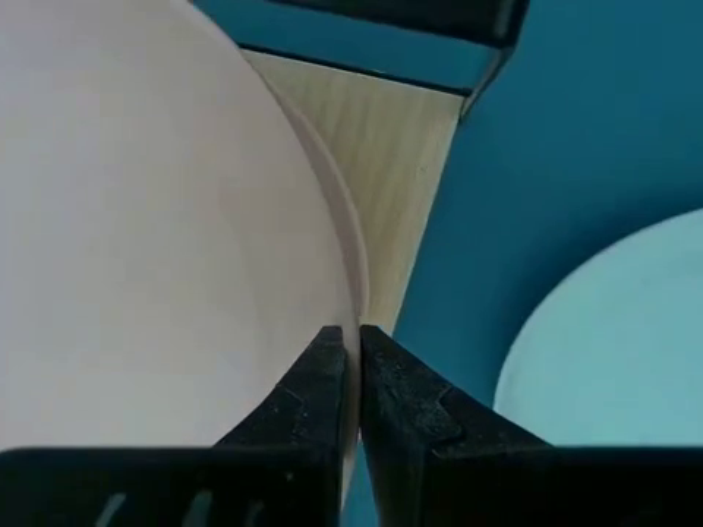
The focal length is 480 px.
Is pixel (x=645, y=419) less than 400 mm from the camera?
A) Yes B) No
=> A
Is pixel (x=352, y=117) less than 370 mm from the camera?
A) No B) Yes
=> B
Is pixel (x=88, y=62) less than 65 mm from the camera?
A) No B) Yes
=> A
Is pixel (x=199, y=322) less than 300 mm from the camera?
A) Yes B) No
=> A
